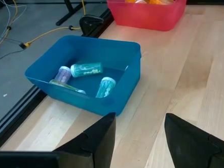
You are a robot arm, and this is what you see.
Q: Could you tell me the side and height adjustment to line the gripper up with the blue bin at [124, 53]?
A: left by 1.3 centimeters, up by 1.9 centimeters
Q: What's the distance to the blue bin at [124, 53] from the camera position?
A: about 31.1 centimeters
